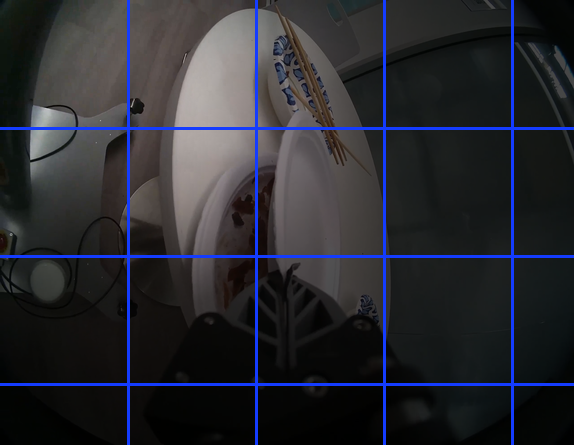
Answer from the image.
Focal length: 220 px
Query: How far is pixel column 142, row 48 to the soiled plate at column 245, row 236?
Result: 1243 millimetres.
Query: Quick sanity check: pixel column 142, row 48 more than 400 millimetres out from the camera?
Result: Yes.
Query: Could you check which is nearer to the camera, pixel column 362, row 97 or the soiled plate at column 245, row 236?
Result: The soiled plate at column 245, row 236.
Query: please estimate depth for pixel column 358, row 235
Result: 526 millimetres.
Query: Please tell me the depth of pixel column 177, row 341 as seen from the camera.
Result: 836 millimetres.
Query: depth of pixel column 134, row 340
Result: 703 millimetres.
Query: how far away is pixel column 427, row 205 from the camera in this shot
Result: 880 millimetres.
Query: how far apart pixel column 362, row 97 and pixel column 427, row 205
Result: 691 millimetres.
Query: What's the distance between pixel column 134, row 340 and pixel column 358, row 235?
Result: 858 millimetres.
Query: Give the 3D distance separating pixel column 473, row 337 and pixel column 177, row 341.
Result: 1177 millimetres.
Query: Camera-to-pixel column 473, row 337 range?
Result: 675 millimetres.
